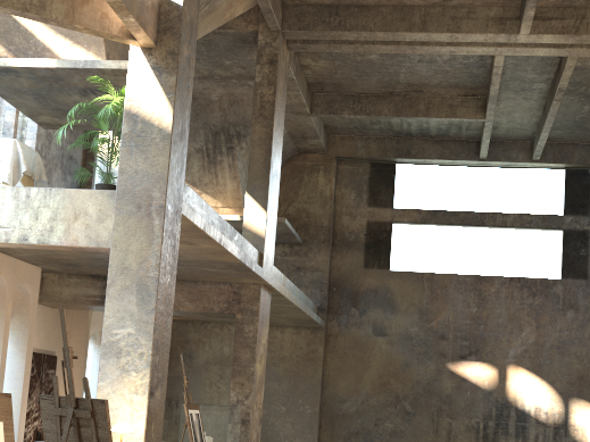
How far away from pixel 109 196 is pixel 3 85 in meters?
4.39

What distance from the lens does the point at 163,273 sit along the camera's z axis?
1159 centimetres

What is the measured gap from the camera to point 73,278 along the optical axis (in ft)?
63.2

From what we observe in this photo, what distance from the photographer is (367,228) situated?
2828cm

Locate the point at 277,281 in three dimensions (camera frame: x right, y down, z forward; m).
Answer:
(-0.36, 1.28, 21.01)

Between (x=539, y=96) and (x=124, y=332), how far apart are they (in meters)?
15.4

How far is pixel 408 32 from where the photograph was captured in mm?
19271

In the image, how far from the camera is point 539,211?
55.5 metres

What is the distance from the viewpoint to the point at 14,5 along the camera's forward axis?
11154 mm

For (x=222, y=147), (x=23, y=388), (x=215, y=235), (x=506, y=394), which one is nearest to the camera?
(x=215, y=235)

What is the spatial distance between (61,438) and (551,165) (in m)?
23.3

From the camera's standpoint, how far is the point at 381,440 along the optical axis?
27.1 m

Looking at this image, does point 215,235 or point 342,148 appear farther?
point 342,148

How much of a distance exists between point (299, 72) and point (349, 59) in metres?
1.21

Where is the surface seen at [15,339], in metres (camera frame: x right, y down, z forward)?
(-5.13, 2.18, 18.25)

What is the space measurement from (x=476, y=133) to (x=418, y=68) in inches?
206

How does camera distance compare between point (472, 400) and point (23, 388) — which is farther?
point (472, 400)

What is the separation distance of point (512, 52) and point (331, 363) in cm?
1114

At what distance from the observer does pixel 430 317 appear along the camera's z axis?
27.6 meters

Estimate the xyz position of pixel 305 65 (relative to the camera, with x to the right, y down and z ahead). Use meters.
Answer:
(0.23, -3.54, 23.06)

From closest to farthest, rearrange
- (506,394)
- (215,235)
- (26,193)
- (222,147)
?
1. (26,193)
2. (215,235)
3. (222,147)
4. (506,394)

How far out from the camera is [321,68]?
23.2 m

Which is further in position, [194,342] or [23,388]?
[194,342]
